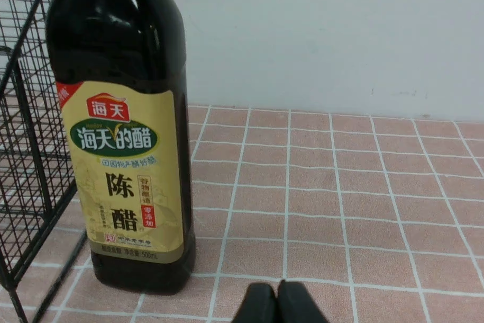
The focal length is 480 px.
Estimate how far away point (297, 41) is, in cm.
54.1
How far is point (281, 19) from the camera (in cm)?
52.8
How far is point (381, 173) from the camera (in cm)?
47.3
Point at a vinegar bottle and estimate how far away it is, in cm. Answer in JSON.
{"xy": [115, 33], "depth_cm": 21.6}
